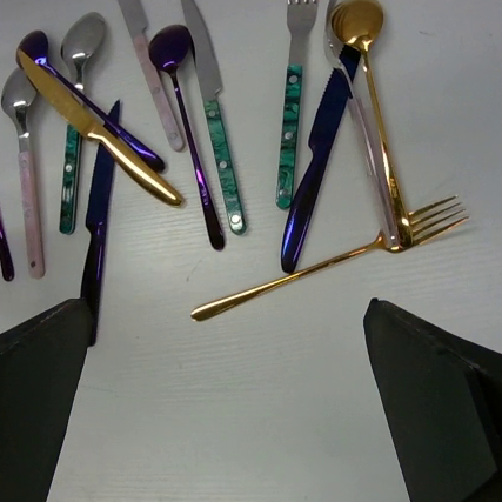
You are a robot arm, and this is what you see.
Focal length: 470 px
Prompt: A cursor meant for the gold spoon at <375, 106> was placed on the teal-handled fork at <289, 95> by mistake. Which direction, as seen in this photo, corrects it: left or right?
Response: right

Prompt: Of the two ends of the x-interval covering the teal-handled fork at <289, 95> and the gold spoon at <375, 106>, which, left or right, is set by the gold spoon at <375, 106>?
Response: right

